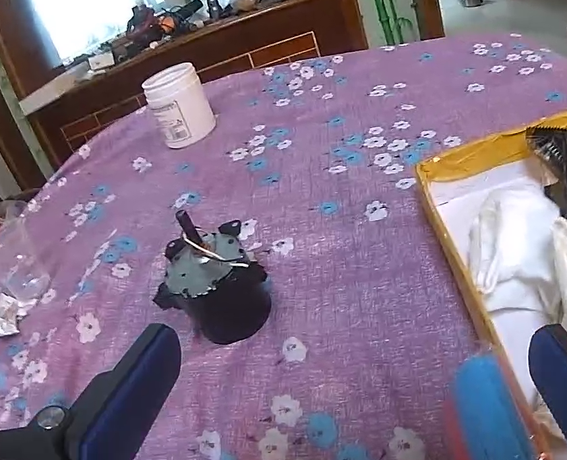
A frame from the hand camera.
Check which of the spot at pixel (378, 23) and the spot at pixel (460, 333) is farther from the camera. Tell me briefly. The spot at pixel (378, 23) is deeper.
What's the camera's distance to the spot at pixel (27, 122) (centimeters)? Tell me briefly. Estimated at 148.8 centimeters.
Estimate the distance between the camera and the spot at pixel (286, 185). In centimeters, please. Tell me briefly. Around 41.7 centimeters.
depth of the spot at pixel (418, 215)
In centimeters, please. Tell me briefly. The camera is 30.9 centimeters from the spot at pixel (418, 215).
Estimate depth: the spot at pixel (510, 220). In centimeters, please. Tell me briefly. 22.1 centimeters, roughly.
